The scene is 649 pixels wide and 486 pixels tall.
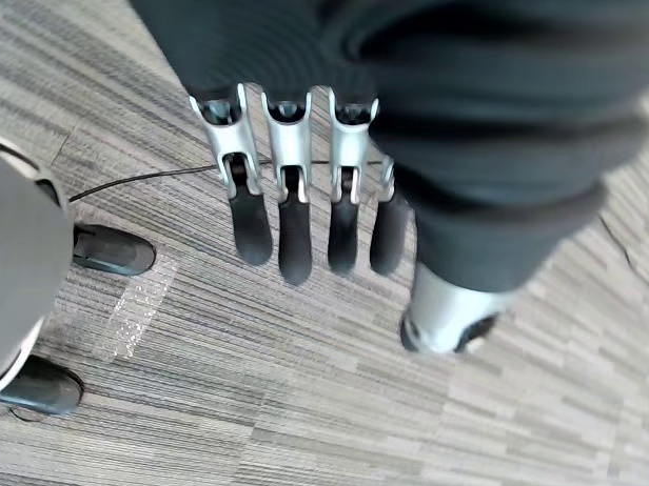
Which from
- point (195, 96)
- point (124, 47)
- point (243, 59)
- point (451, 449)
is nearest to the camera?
point (243, 59)

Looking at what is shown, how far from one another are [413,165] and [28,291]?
23.4 centimetres

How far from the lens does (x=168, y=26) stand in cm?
6.6

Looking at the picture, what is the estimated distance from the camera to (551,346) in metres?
1.022

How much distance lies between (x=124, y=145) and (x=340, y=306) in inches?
19.51

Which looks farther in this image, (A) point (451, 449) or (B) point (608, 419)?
(B) point (608, 419)

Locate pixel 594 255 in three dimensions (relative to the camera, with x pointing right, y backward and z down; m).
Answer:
(1.012, -1.176, 0.046)

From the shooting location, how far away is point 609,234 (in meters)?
1.236

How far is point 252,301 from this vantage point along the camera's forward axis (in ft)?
2.017

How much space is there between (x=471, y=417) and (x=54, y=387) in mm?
929

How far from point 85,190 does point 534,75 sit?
1.995 feet

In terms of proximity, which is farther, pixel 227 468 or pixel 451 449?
pixel 451 449

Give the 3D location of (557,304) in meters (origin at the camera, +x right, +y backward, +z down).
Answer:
(0.782, -1.050, 0.206)

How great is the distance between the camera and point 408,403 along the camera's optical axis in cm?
76.7

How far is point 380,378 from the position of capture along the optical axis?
2.412 feet

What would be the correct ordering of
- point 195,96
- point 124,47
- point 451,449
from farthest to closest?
point 451,449 → point 124,47 → point 195,96

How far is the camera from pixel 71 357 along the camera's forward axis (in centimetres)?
49.2

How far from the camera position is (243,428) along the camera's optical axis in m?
0.597

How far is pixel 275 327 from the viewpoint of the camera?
0.633m

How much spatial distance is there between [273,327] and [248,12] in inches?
24.18

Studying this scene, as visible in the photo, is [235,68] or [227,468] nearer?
[235,68]

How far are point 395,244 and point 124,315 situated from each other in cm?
53.3

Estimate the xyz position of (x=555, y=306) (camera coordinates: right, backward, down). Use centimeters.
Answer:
(77.2, -104.6, 21.3)
